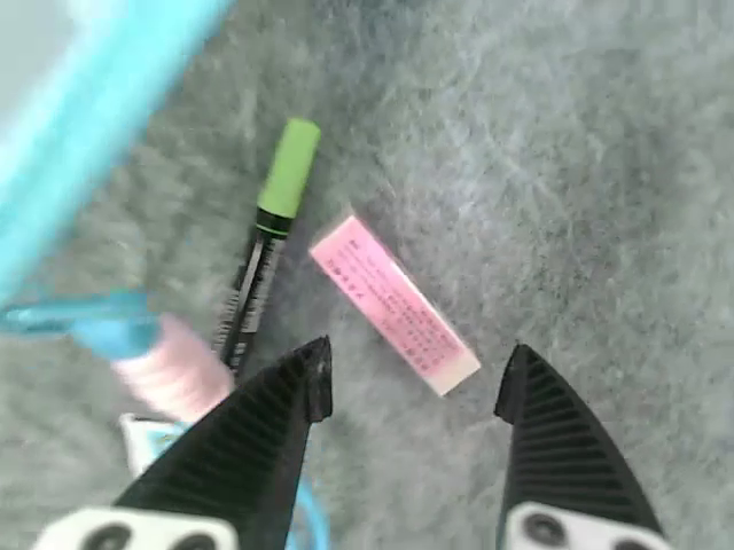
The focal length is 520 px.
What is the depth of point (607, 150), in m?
0.170
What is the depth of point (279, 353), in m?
0.167
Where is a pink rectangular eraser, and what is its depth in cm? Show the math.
Position in the image: (350, 252)
Edges: (330, 232), (462, 380)
Apparent size = √((462 - 330)² + (380 - 232)²) = 198 px
Physical size ≈ 6.3 cm
Depth = focal length × physical size / apparent size = 520 × 6.3 / 198 = 16.5 cm
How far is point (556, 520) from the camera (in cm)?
7.5
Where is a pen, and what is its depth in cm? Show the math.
Position in the image: (279, 199)
Edges: (248, 241), (281, 252)
Apparent size = √((281 - 248)² + (252 - 241)²) = 35 px
Physical size ≈ 1.0 cm
Depth = focal length × physical size / apparent size = 520 × 1.0 / 35 = 14.9 cm
